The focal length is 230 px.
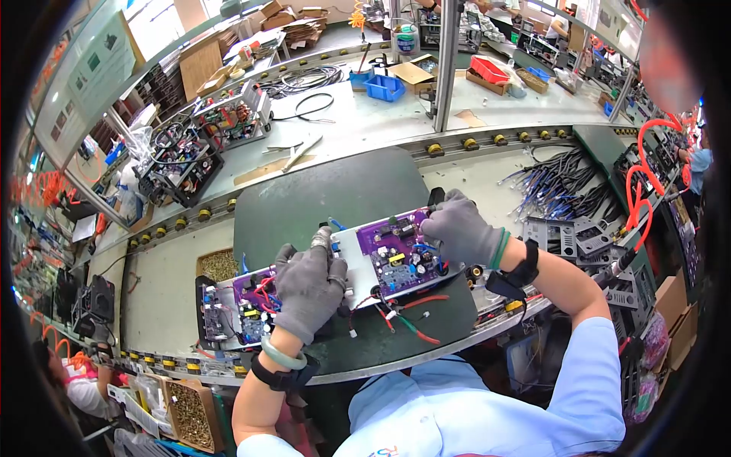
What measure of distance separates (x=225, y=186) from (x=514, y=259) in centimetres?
89.2

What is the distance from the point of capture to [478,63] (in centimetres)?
84.8

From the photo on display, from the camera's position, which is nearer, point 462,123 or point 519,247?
point 519,247

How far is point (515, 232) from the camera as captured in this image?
0.61m

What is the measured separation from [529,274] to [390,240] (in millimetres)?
245

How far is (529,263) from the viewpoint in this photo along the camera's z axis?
25.7 centimetres

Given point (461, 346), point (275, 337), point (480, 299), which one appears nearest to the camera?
point (275, 337)

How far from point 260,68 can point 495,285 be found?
1898 mm

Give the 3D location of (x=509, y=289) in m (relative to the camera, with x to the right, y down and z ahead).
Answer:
(0.228, 0.104, 0.300)

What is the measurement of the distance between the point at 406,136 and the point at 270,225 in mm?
529

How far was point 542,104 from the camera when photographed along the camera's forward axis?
815 mm

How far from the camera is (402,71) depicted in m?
0.87

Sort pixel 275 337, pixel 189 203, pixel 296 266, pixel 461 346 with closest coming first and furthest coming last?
pixel 275 337, pixel 296 266, pixel 461 346, pixel 189 203

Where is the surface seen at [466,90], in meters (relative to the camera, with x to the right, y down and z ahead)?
(0.475, -0.604, 0.867)

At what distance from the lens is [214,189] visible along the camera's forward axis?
0.76 meters

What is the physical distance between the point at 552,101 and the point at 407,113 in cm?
93.0

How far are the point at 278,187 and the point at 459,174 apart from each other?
1.991ft

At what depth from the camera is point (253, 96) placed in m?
0.70

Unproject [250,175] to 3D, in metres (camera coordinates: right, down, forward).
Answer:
(-0.400, -0.168, 0.752)

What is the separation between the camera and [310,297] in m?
0.29

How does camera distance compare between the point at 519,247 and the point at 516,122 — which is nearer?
the point at 519,247

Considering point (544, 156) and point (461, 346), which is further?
point (544, 156)

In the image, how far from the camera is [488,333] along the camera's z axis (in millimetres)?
428
